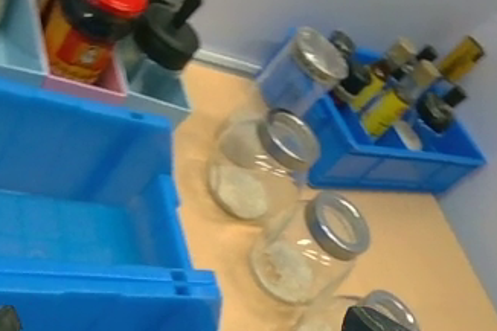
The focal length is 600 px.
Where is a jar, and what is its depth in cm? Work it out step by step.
Position in the image: (258, 163)
Opposite edges: (235, 217), (284, 110)
Apparent span = √((284 - 235)² + (217 - 110)²) = 118 px
True span ≈ 11.8 cm
Distance from the camera = focal length · true span / apparent span = 600 · 11.8 / 118 = 60.0 cm
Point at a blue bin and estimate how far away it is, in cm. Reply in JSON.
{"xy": [11, 176], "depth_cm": 47.0}
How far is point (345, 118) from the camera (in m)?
0.800
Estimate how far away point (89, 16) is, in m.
0.471
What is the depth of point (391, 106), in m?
0.787
